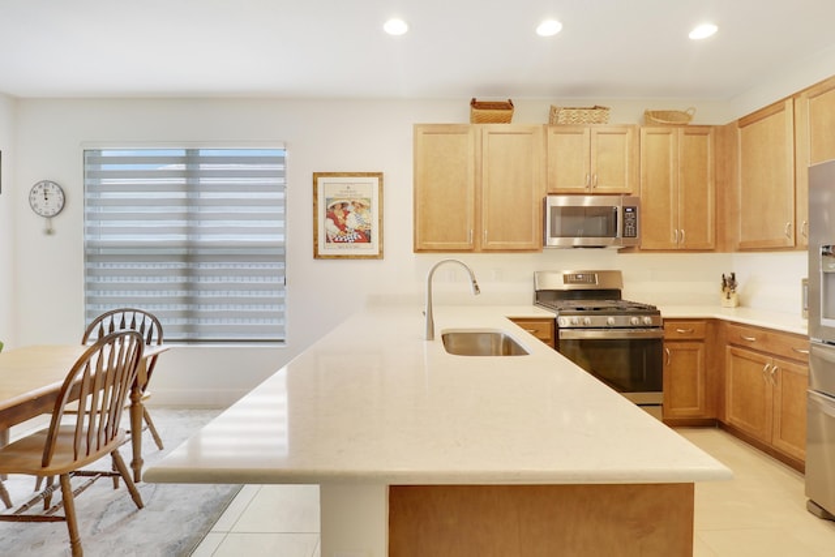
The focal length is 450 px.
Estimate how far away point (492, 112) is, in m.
3.494
